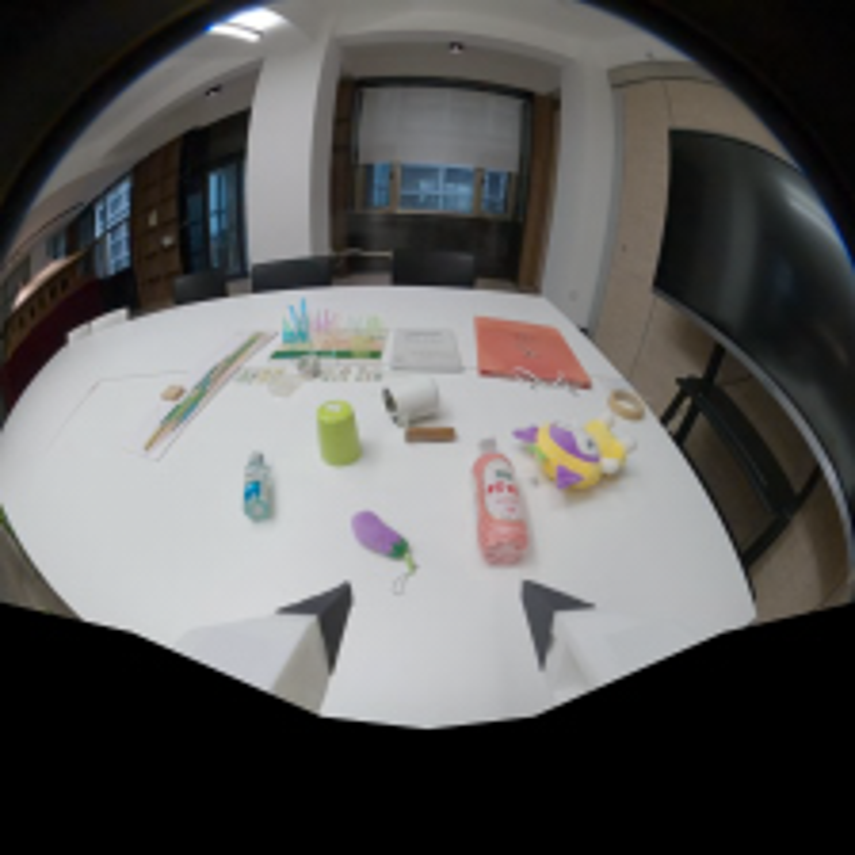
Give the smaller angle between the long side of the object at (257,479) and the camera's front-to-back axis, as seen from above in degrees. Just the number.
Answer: 22
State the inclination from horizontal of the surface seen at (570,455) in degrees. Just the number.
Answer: 39
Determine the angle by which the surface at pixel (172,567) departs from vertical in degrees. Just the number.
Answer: 90
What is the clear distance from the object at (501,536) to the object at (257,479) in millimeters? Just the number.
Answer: 290
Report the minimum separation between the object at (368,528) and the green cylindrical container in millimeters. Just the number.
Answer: 123
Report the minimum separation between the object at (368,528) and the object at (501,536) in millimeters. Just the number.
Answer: 84
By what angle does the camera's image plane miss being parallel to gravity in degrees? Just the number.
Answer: 39
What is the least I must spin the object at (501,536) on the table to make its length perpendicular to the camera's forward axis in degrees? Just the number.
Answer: 89
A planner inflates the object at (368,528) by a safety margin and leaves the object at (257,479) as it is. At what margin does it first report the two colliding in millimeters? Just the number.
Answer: 129
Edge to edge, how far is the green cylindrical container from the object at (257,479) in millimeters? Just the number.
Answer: 92
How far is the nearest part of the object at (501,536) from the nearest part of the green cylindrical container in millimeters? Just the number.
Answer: 188
